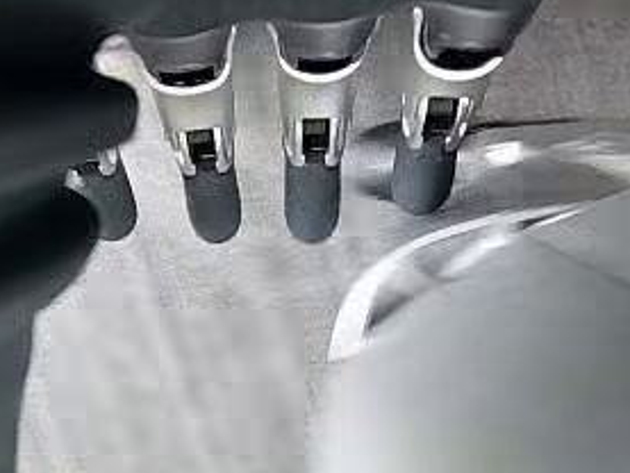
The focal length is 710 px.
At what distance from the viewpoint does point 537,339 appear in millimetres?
121

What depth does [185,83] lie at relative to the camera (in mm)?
181

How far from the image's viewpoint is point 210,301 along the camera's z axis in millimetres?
648

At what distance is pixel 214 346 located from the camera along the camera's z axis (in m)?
0.65

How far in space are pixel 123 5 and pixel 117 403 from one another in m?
0.66

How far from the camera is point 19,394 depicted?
73 millimetres

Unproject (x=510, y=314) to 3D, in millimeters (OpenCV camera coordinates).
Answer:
(35, 14, 129)

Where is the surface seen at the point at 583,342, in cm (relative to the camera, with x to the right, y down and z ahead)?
(4.4, 1.8, 11.9)

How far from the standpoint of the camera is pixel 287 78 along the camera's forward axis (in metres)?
0.18

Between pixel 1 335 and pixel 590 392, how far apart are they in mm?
85

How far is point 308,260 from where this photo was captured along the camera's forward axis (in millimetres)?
633

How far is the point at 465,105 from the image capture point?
0.632ft

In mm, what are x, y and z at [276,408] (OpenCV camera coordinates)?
(-36, 162, 659)

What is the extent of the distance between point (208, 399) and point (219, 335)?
0.214ft

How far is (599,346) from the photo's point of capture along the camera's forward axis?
0.386 feet
